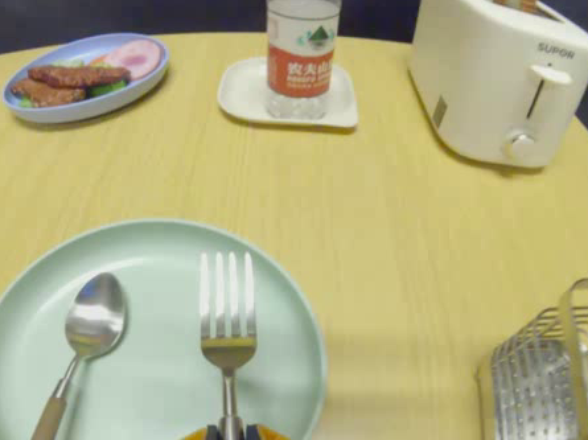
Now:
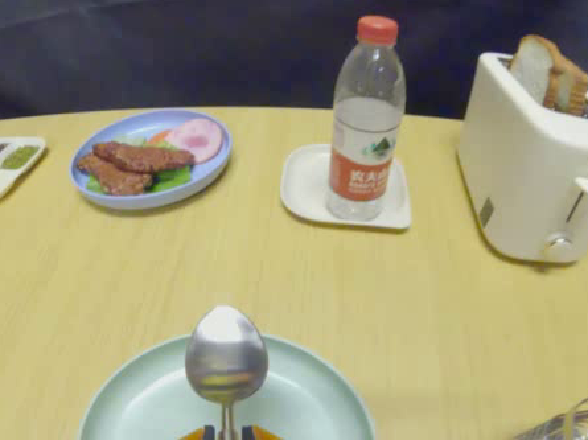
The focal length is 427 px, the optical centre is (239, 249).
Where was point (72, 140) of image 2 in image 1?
[8, 71]
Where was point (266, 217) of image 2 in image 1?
[202, 121]
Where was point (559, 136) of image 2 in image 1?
[510, 23]
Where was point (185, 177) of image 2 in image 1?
[119, 88]
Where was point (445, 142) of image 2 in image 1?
[396, 60]
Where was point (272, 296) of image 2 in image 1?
[206, 194]
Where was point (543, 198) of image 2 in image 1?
[500, 92]
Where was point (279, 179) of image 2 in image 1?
[217, 86]
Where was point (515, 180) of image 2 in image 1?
[468, 77]
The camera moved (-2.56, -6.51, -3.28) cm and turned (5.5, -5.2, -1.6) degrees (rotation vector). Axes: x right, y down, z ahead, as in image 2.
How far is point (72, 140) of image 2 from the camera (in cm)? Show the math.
Match in image 1: (8, 71)
Lens distortion: too large to triangulate
Depth by eye ≈ 62.5 cm
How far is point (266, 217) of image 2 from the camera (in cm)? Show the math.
Match in image 1: (202, 121)
Lens distortion: too large to triangulate
Depth by eye ≈ 45.6 cm
